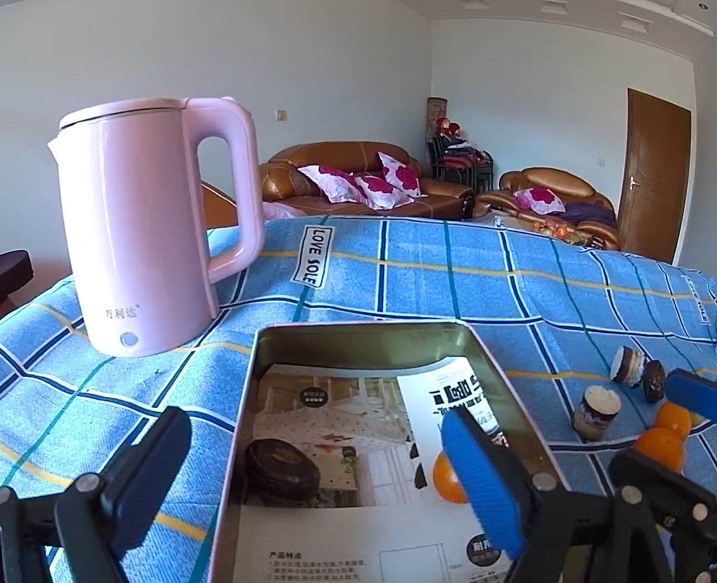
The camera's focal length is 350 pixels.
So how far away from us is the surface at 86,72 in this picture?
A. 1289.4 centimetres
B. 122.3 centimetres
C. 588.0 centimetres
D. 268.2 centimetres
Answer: B
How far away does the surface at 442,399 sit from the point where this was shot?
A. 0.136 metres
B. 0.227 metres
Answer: B
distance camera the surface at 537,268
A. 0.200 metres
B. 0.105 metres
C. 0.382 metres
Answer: C
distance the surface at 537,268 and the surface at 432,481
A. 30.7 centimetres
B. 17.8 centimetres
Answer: A
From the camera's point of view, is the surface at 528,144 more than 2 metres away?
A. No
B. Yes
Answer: B
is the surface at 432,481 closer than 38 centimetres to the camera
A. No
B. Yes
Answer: B
